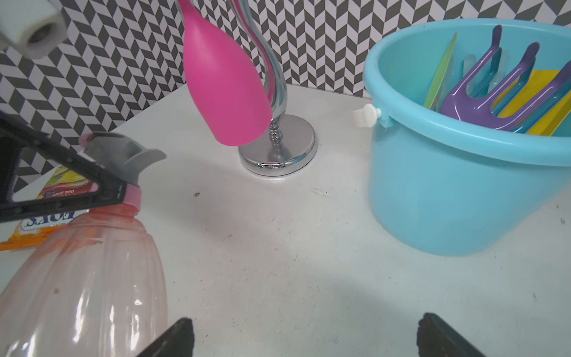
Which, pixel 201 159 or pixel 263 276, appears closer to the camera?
pixel 263 276

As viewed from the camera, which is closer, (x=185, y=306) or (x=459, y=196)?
(x=459, y=196)

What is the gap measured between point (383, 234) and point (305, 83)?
1.407 feet

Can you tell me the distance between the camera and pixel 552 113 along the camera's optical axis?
7.94 inches

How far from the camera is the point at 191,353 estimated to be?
9.0cm

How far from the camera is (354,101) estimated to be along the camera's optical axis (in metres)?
0.518

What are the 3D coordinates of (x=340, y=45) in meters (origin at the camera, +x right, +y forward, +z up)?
(0.120, 0.506, 0.266)

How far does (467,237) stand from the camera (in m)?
0.213

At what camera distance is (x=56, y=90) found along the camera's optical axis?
471 millimetres

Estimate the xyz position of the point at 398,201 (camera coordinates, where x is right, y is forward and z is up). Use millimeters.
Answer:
(112, 222, -21)

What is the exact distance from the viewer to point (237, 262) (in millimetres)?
291

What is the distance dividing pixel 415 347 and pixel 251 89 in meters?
0.302

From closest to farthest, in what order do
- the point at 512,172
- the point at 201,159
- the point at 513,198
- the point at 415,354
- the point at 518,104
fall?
1. the point at 512,172
2. the point at 513,198
3. the point at 415,354
4. the point at 518,104
5. the point at 201,159

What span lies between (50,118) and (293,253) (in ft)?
1.783

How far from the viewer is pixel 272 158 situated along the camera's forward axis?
389 mm

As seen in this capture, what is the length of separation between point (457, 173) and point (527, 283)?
208 mm

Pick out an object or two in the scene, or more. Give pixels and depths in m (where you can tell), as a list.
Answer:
- translucent pinkish spray bottle (89,280)
- blue bucket (461,198): 0.174 m
- chrome stand (277,151): 0.399 m
- purple fork (471,111): 0.244 m
- bright pink cup (224,84): 0.239 m
- colourful snack packet (54,187)

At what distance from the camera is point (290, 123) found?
450 mm
